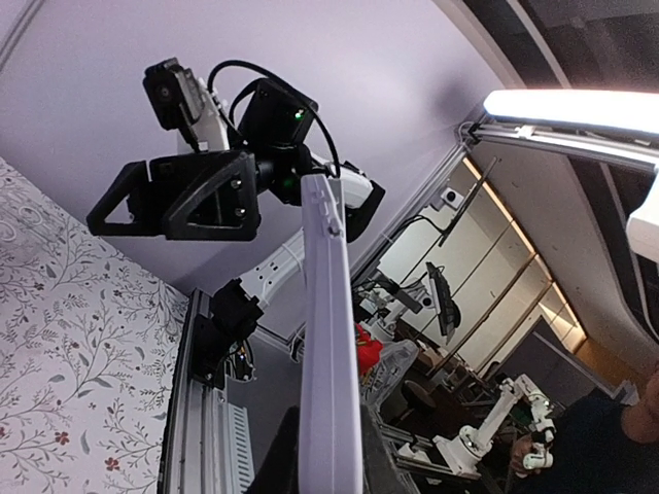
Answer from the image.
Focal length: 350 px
So how far away from us is the surface at (x=418, y=427) in this picture (meters)? Answer: Estimated at 2.08 metres.
So how far away from us is the surface at (x=61, y=319) in this picture (meters)? Answer: Estimated at 0.40 metres.
So how far away from us is the surface at (x=575, y=72) in this picture (meters)? Answer: Estimated at 1.80 metres.
So how far away from us is the surface at (x=581, y=63) in this picture (meters)? Answer: Estimated at 1.79 metres.
So how far away from us is the surface at (x=253, y=348) in this picture (meters)? Answer: Estimated at 0.76 metres.
So how far away from us is the surface at (x=385, y=99) in this picture (meters)? Answer: Estimated at 0.76 metres.
Quick one: depth of the surface at (x=583, y=295) (meters)? Answer: Around 4.42 metres.
